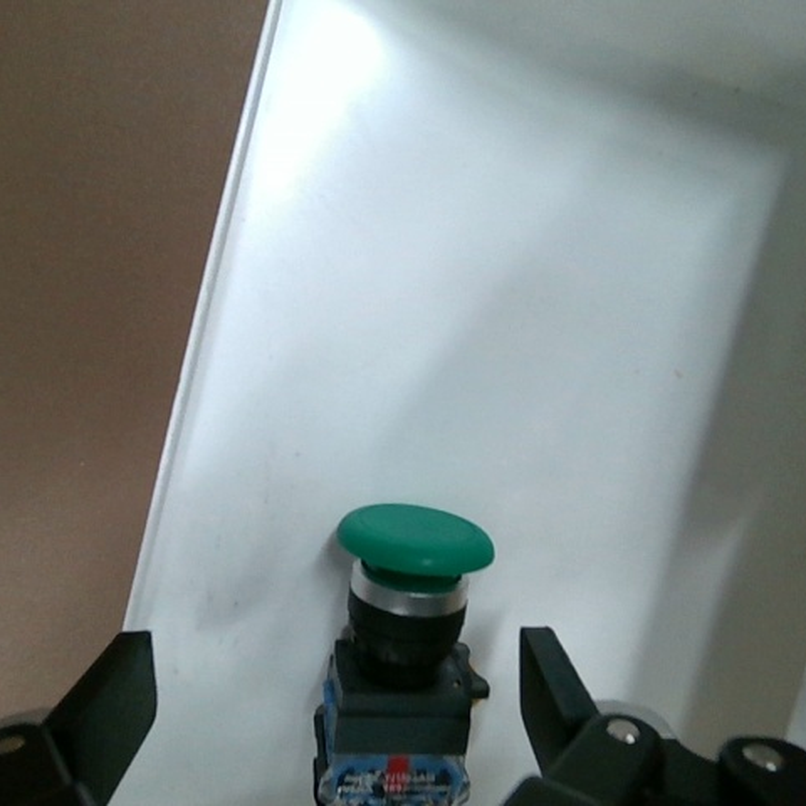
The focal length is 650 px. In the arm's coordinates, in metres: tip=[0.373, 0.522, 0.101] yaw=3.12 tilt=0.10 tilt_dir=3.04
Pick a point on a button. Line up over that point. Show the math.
Button: at (407, 664)
Going straight down, the gripper lands at: (335, 640)
Offset right in the image ≈ 0.016 m
Offset up in the image ≈ 0.000 m
Image right, in the arm's axes = (cos(yaw), sin(yaw)) = (cos(3.12), sin(3.12)) = (-1.000, 0.022)
Image up, in the arm's axes = (-sin(yaw), cos(yaw)) = (-0.022, -1.000)
Move = offset right * image right + offset up * image up = 0.016 * (-1.000, 0.022) + 0.000 * (-0.022, -1.000) = (-0.016, 0.000) m
New position = tip + move = (0.373, 0.522) + (-0.016, 0.000) = (0.357, 0.522) m
Length of the move = sqrt((-0.016)^2 + 0.000^2) = 0.016 m
Lined up already (within 0.02 m)? 0.016 < 0.02, so yes
